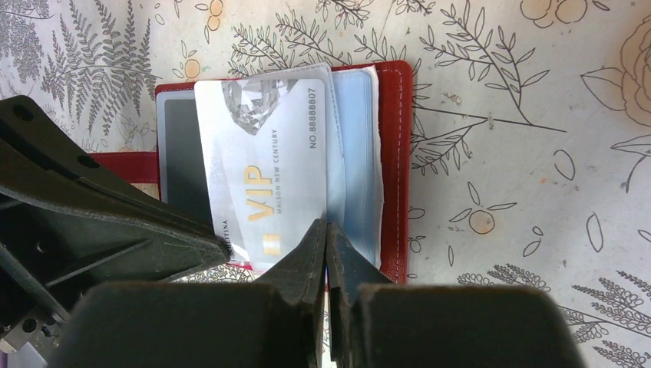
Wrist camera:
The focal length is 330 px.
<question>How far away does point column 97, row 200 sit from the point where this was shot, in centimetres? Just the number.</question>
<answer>14.6</answer>
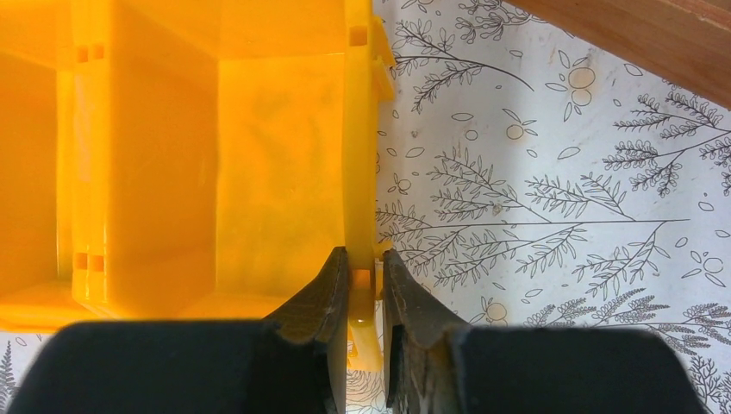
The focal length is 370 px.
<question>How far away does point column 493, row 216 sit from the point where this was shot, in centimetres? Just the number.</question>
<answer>20.1</answer>
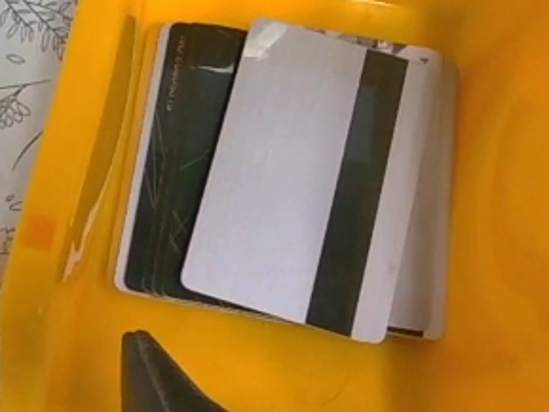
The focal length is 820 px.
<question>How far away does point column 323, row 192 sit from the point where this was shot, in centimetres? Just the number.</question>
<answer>23.1</answer>
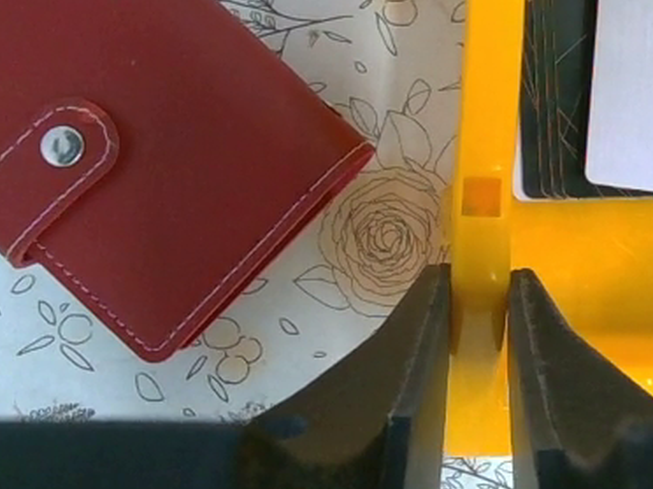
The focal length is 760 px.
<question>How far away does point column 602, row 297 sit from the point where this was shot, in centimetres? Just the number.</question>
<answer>20.2</answer>
